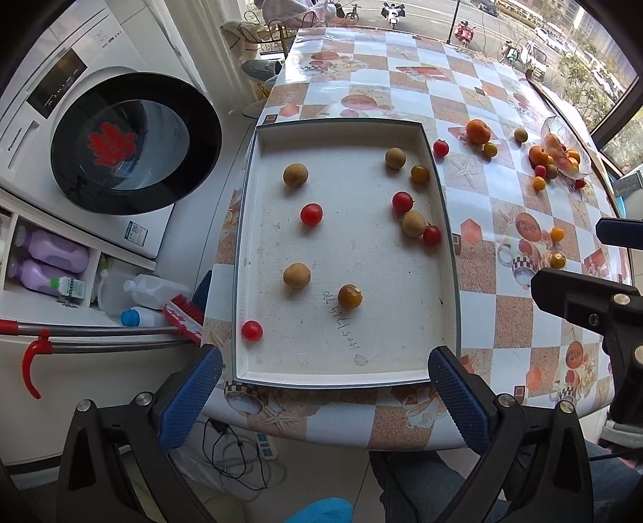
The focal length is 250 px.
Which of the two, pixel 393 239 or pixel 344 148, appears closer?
pixel 393 239

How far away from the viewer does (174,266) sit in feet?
2.83

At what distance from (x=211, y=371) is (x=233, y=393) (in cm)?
16.9

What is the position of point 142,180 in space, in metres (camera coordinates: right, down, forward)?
(-0.572, -0.297, 0.583)

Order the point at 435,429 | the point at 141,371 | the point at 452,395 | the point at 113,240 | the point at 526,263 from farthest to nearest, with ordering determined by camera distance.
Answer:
1. the point at 113,240
2. the point at 141,371
3. the point at 526,263
4. the point at 435,429
5. the point at 452,395

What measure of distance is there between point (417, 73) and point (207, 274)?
86.3 centimetres

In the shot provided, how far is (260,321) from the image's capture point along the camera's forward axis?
9.60 inches

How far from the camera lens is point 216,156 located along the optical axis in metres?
0.56

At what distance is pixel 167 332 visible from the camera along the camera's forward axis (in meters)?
0.50

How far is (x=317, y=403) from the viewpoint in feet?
0.73

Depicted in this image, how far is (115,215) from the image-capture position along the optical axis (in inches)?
22.74

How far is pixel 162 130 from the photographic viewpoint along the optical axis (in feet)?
1.94

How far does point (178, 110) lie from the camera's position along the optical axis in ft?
1.26

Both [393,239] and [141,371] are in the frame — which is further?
[141,371]

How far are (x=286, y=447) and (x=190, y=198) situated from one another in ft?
3.42

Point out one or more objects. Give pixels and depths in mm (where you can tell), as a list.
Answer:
- orange-brown fruit (350,296): 224 mm
- white tray (346,362): 230 mm
- brush (183,318): 617 mm
- washing machine (101,137)

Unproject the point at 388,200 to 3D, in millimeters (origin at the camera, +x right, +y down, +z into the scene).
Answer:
(72, -84, 262)

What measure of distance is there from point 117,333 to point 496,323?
0.60 meters
